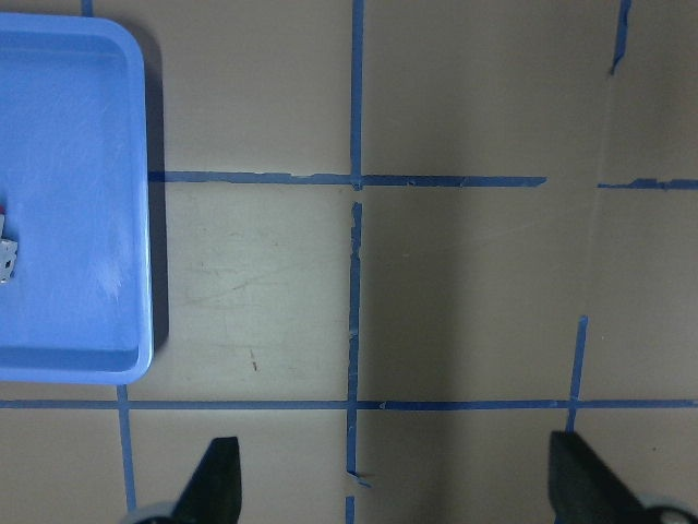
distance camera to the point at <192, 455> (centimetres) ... 54.6
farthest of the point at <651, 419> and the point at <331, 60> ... point at <651, 419>
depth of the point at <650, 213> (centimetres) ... 50.5
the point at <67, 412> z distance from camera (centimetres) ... 52.9
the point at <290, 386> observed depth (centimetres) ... 53.2
